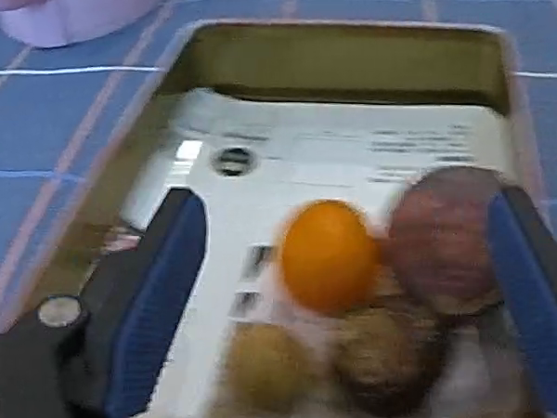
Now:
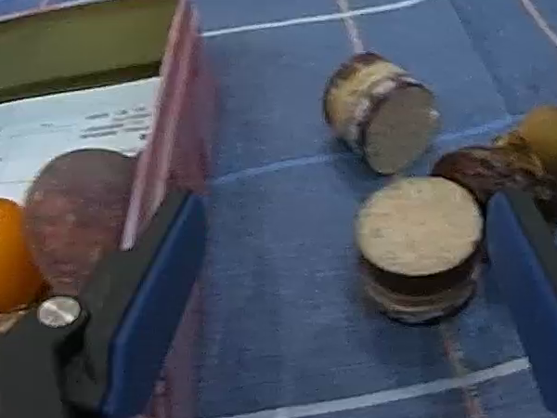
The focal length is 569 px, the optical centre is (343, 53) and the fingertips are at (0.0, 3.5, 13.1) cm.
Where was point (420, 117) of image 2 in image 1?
out of view
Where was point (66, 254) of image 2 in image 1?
[463, 260]
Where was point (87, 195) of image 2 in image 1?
[490, 208]
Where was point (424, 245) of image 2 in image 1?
out of view
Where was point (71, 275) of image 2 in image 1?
[461, 279]
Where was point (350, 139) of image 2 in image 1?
out of view
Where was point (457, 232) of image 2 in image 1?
out of view
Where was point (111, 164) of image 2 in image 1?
[495, 182]
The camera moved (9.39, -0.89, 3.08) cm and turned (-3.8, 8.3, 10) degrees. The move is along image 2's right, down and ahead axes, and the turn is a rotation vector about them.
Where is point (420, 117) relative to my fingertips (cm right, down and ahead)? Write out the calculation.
Match in image 1: out of view, so can't triangulate
Depth by eye ≈ 19.3 cm
Right of the camera = (x - centre x) · depth / focal length = (420 - 343) · 19.3 / 569 = 2.6 cm
Down from the camera = (y - centre y) · depth / focal length = (117 - 53) · 19.3 / 569 = 2.2 cm
From the fingertips = (right, down, depth) - fingertips = (2.6, 2.2, 19.3) - (0.0, 3.5, 13.1) = (2.6, -1.3, 6.2) cm
If I closed now, would that point be between the fingertips? no
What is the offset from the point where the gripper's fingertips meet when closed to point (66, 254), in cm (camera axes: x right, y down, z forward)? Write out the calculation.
Match in image 1: (463, 260)
Lens distortion: too large to triangulate
Depth by eye ≈ 13.2 cm
Right of the camera ≈ -7.4 cm
Down from the camera ≈ 5.4 cm
From the fingertips = (right, down, depth) - fingertips = (-7.4, 5.4, 13.2) - (0.0, 3.5, 13.1) = (-7.4, 1.9, 0.1) cm
If I closed now, would that point be between the fingertips? no
